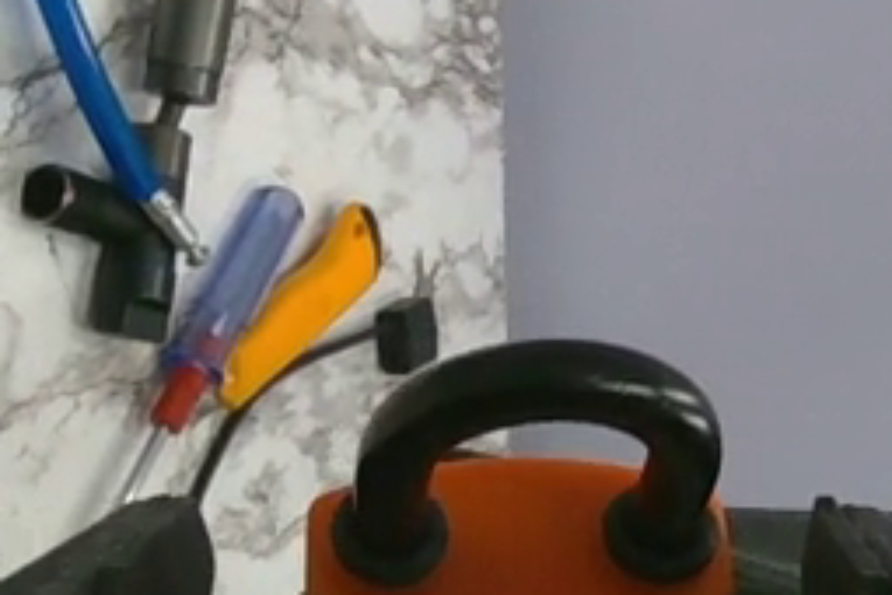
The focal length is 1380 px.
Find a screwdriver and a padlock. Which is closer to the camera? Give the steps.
Screwdriver: at (229, 288), depth ≈ 53.9 cm
Padlock: at (547, 593), depth ≈ 13.0 cm
Depths: 13.0 < 53.9
Closer: padlock
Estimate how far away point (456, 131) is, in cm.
76.0
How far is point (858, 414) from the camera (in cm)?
82.5
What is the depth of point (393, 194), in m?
0.696
